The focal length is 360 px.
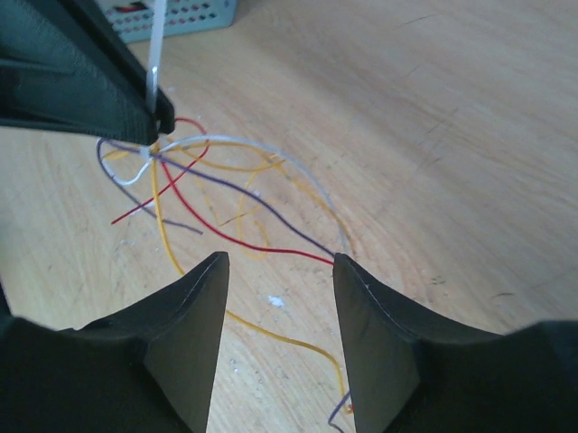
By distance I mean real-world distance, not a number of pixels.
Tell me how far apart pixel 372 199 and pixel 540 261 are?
0.13 m

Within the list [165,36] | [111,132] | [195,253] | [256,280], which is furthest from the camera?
[165,36]

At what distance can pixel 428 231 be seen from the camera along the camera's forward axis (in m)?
0.28

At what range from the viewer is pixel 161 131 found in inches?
5.95

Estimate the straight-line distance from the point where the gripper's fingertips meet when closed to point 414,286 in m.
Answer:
0.16

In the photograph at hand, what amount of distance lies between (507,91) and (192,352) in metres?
0.33

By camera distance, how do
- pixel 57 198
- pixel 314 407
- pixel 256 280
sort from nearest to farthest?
pixel 314 407
pixel 256 280
pixel 57 198

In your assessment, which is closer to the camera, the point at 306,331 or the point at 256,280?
the point at 306,331

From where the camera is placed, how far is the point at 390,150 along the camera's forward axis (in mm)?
317

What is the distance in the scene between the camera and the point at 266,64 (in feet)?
1.31

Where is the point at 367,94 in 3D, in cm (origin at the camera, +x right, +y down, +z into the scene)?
(7.4, -12.1, 34.3)

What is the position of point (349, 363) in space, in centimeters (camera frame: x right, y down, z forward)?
(1.9, 4.8, 11.6)

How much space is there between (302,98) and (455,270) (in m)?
0.22

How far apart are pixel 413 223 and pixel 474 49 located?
0.578 feet

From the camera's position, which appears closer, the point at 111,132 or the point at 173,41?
the point at 111,132

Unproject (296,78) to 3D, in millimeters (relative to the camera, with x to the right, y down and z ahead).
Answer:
(6, -150, 379)

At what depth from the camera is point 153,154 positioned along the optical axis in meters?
0.16

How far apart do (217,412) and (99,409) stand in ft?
0.89

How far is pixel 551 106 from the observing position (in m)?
0.28

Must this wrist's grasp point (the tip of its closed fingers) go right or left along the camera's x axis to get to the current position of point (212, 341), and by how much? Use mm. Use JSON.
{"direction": "left", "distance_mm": 20}

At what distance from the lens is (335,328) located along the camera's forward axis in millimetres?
282

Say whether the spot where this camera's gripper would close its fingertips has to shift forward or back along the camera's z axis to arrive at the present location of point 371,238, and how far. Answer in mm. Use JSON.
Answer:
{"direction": "forward", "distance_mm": 147}

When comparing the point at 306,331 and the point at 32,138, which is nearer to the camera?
the point at 306,331

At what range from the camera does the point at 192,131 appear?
0.40m

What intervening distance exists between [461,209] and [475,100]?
4.01 inches

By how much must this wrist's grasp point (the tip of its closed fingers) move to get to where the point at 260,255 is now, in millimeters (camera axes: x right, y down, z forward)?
(-22, 16, 175)

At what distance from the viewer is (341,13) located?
38.8 cm
